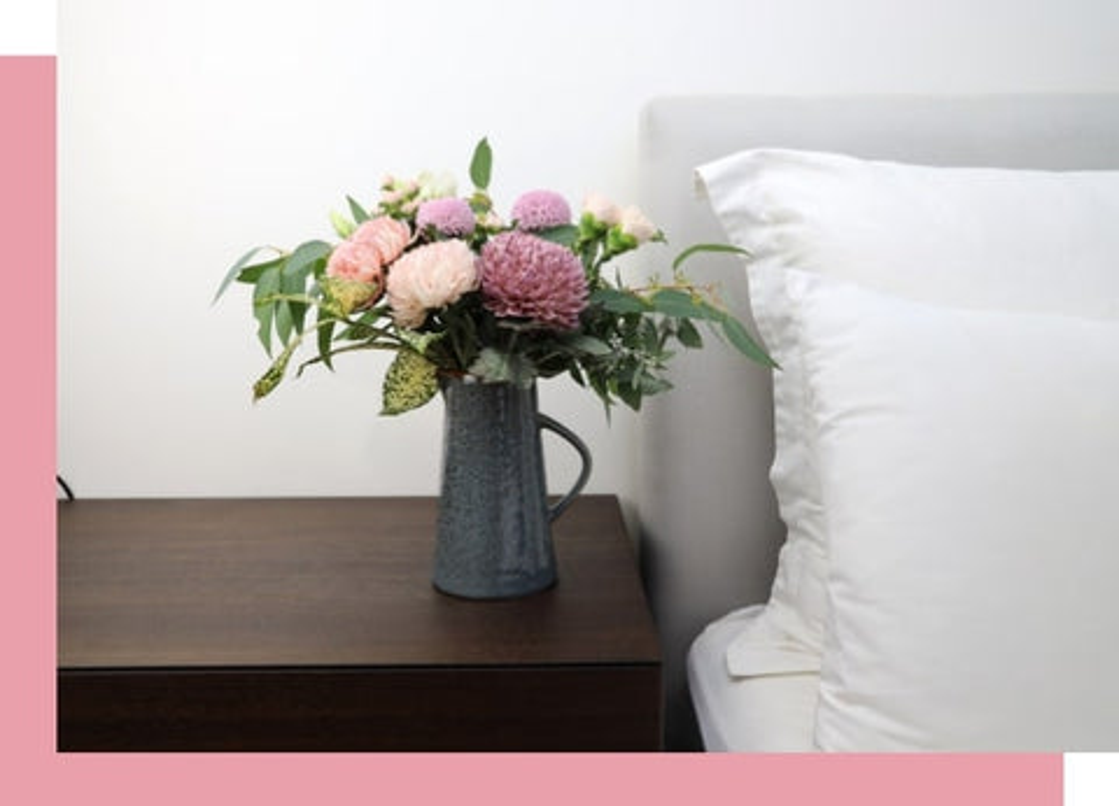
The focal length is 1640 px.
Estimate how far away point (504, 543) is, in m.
1.54
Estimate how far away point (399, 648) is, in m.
1.46
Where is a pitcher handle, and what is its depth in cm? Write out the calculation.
Location: (581, 455)
Endpoints: (562, 425), (562, 513)
Size in the image = 513 − 425 = 88 px
Actual size ≈ 8.7 cm
Distance = focal length × actual size ÷ size in the image = 1640 × 8.7 ÷ 88 = 162.1 cm
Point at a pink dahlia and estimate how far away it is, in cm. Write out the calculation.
Location: (532, 280)
Endpoints: (483, 252), (581, 308)
Size in the image = √((581 − 483)² + (308 − 252)²) = 113 px
Actual size ≈ 9.7 cm
Distance = focal length × actual size ÷ size in the image = 1640 × 9.7 ÷ 113 = 140.8 cm
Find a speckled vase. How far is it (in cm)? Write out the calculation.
Location: (497, 492)
Endpoints: (497, 385), (497, 597)
Size in the image = 597 − 385 = 212 px
Actual size ≈ 19.8 cm
Distance = focal length × actual size ÷ size in the image = 1640 × 19.8 ÷ 212 = 153.2 cm
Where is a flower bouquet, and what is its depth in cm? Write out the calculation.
Location: (479, 294)
Endpoints: (222, 285), (754, 341)
Size in the image = √((754 − 222)² + (341 − 285)²) = 535 px
Actual size ≈ 48.0 cm
Distance = focal length × actual size ÷ size in the image = 1640 × 48.0 ÷ 535 = 147.1 cm
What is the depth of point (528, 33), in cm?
188.3
